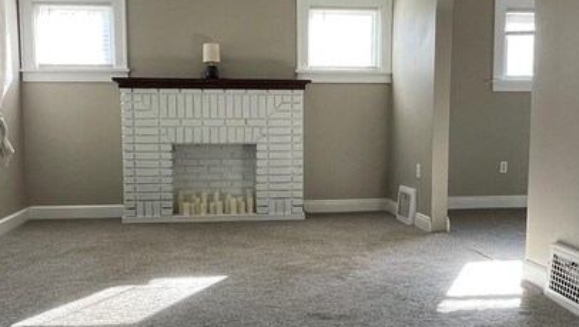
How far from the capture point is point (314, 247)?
425cm

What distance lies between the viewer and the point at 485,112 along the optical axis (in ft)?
19.5

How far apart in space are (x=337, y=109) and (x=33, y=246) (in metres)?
3.11

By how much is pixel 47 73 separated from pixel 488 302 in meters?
4.38

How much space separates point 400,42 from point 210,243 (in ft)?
8.92

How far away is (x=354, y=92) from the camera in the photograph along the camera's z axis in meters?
5.78

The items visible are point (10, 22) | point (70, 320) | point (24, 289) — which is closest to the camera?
point (70, 320)

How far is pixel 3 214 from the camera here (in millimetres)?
4767

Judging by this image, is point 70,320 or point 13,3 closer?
point 70,320

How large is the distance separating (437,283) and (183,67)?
333 centimetres

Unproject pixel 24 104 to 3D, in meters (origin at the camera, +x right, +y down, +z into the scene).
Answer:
(-2.53, -0.56, 5.36)

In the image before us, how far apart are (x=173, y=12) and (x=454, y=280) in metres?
3.66

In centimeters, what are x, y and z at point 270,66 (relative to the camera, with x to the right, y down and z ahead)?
(-19, -96, 564)

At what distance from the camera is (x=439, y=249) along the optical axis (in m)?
4.20

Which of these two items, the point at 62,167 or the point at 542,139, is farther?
the point at 62,167

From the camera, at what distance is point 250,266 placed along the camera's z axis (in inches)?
146

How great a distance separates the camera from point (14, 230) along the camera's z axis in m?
4.87

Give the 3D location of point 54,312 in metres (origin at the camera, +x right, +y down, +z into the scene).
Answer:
(-1.18, 0.75, 2.80)

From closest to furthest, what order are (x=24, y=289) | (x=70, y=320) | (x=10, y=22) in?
(x=70, y=320), (x=24, y=289), (x=10, y=22)

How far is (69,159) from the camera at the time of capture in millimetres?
5446

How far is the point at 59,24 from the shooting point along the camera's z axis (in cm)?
537

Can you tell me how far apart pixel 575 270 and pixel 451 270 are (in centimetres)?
88

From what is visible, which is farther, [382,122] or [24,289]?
[382,122]
